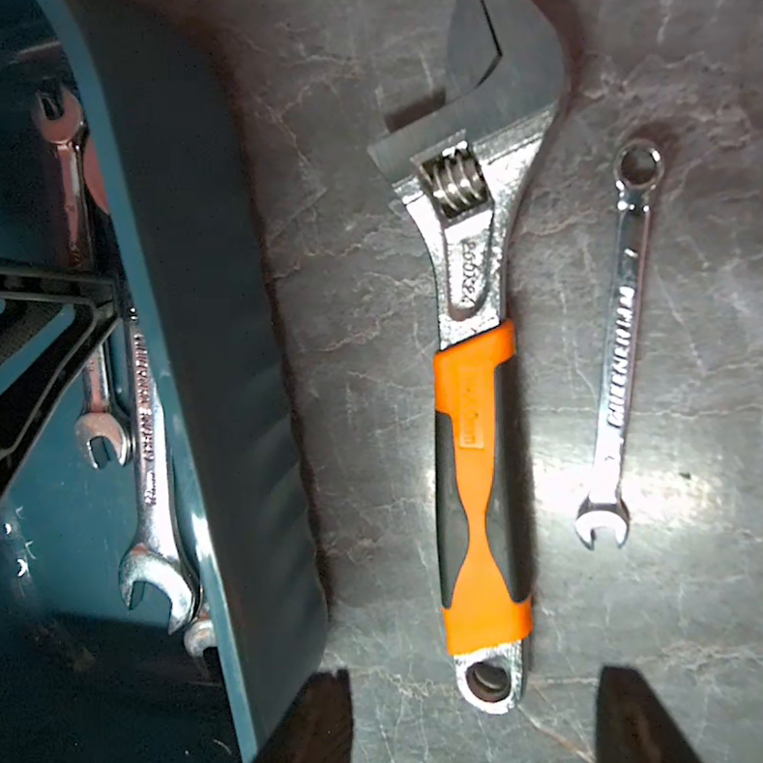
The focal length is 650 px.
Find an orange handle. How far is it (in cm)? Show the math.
Location: (485, 575)
Opposite edges: (470, 339), (489, 647)
Apparent size = √((489 - 470)² + (647 - 339)²) = 309 px
Physical size ≈ 9.2 cm
Distance = focal length × physical size / apparent size = 650 × 9.2 / 309 = 19.4 cm
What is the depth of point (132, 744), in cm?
23.6
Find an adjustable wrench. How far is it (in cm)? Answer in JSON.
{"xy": [459, 161], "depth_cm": 17.1}
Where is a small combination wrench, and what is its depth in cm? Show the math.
Location: (601, 518)
Opposite edges: (600, 543), (636, 140)
Apparent size = √((636 - 600)² + (543 - 140)²) = 405 px
Physical size ≈ 11.0 cm
Distance = focal length × physical size / apparent size = 650 × 11.0 / 405 = 17.7 cm
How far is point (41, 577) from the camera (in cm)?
26.4
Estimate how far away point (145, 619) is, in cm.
25.5
